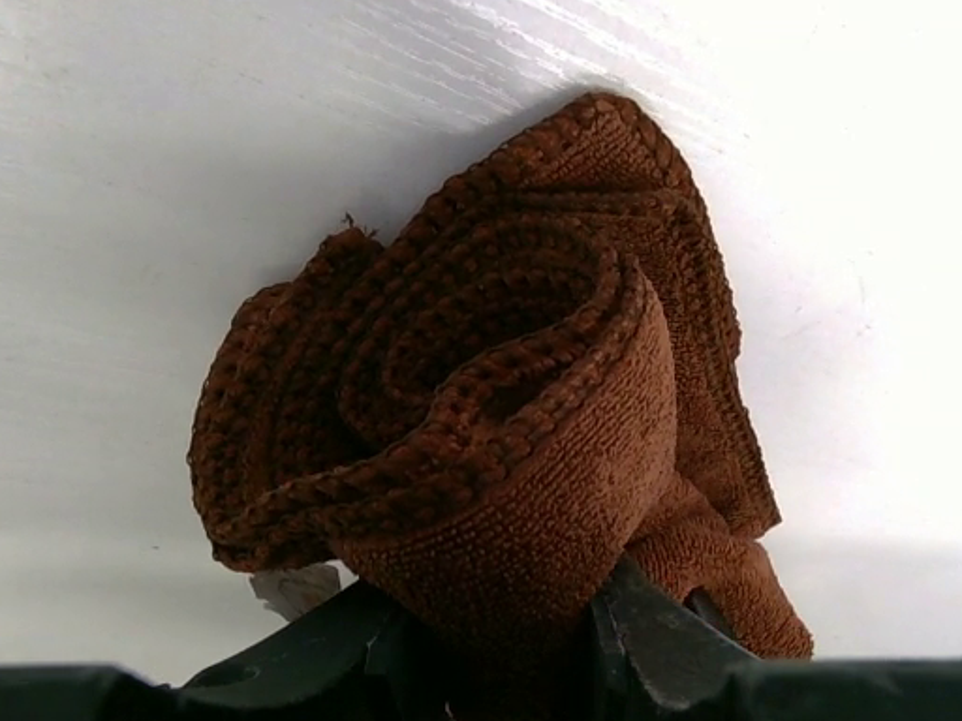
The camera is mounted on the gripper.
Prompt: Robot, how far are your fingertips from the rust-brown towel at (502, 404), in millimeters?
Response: 56 millimeters

